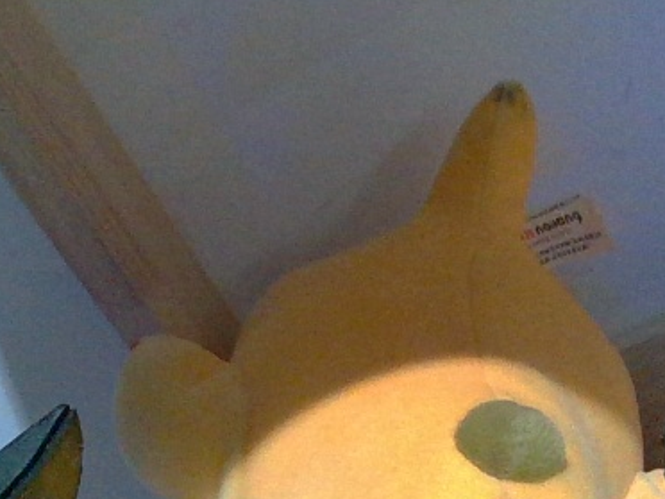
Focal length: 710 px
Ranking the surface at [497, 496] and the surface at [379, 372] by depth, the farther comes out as the surface at [379, 372].
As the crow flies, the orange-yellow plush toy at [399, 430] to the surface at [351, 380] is 0.8 inches.
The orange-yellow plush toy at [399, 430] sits 5.2 inches from the camera.
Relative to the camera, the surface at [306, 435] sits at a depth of 5.6 inches.
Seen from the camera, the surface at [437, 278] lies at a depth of 6.6 inches.
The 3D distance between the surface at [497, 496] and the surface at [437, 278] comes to 2.6 inches.
